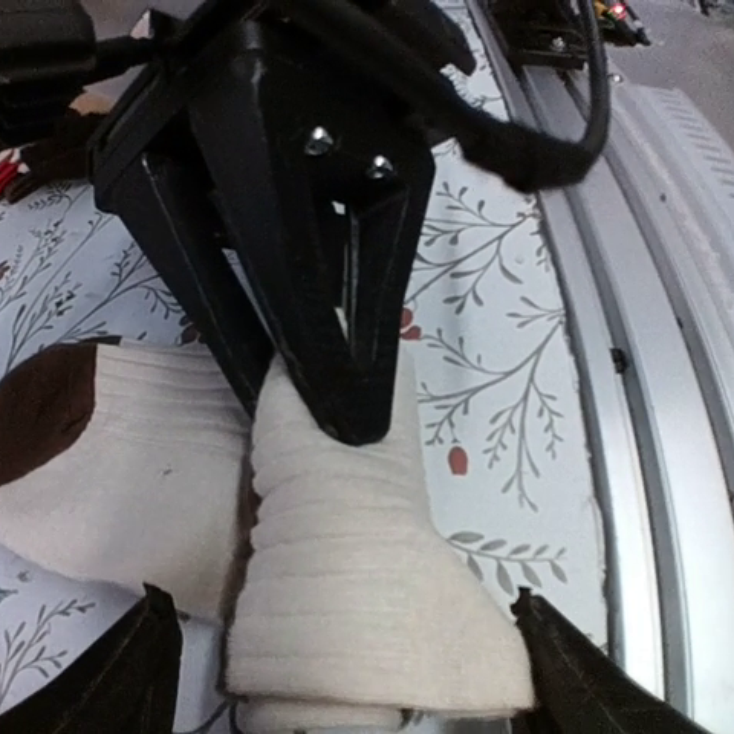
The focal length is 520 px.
Q1. For the next grasp on the brown fabric at <40, 409>, shift left or shift right? Tell me briefly.
A1. Left, no doubt.

Q2. How far away along the pointing direction is the brown fabric at <40, 409> from the gripper fingertips? Answer in centimeters. A rough figure will do. Tell me briefly.
A2. Estimated 5 centimetres.

